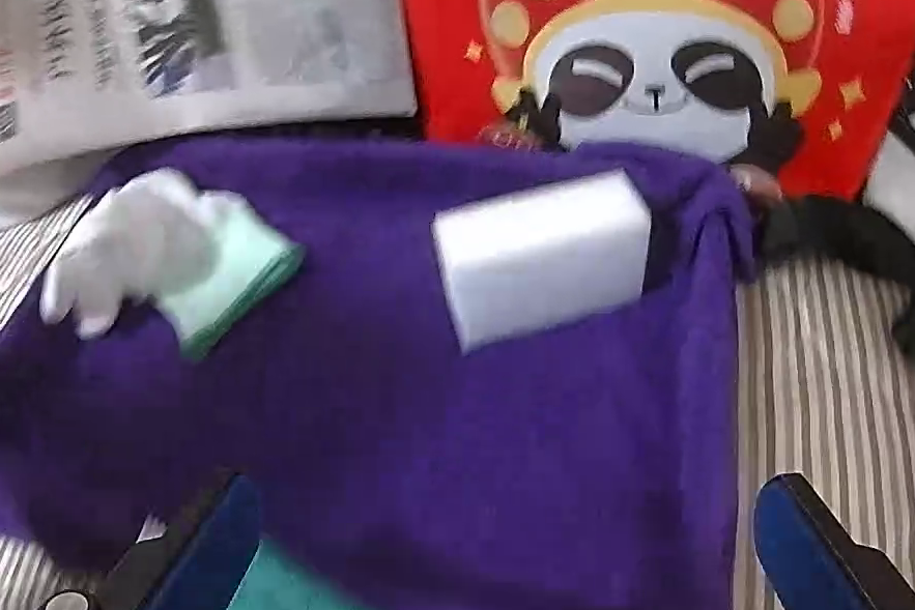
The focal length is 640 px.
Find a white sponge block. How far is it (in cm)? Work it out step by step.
Pixel: (549, 256)
Edges: (444, 284), (649, 226)
Apparent size = √((649 − 444)² + (284 − 226)²) = 213 px
Real size ≈ 8.1 cm
Depth = focal length × real size / apparent size = 640 × 8.1 / 213 = 24.3 cm
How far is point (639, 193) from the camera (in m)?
0.278
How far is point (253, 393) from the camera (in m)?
0.258
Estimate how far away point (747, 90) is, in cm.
25.3
